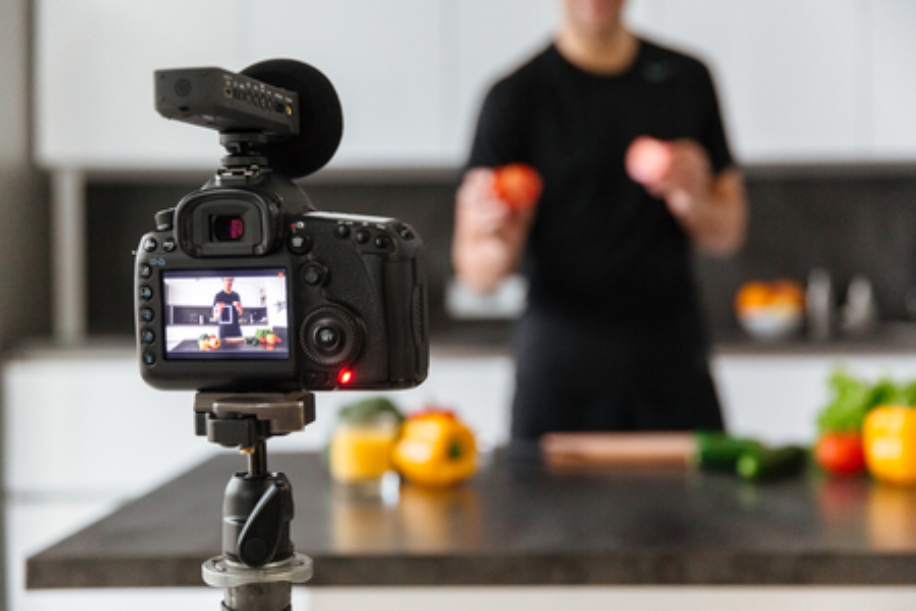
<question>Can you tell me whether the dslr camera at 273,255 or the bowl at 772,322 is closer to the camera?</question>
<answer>The dslr camera</answer>
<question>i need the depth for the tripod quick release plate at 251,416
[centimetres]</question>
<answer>74.0 cm</answer>
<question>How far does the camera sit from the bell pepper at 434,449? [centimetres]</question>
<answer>131.6 cm</answer>
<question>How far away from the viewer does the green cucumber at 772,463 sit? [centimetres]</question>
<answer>134.8 cm</answer>
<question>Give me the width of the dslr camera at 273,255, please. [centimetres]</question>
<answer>15.6 cm</answer>
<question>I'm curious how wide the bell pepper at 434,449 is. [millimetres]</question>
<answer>79 mm</answer>
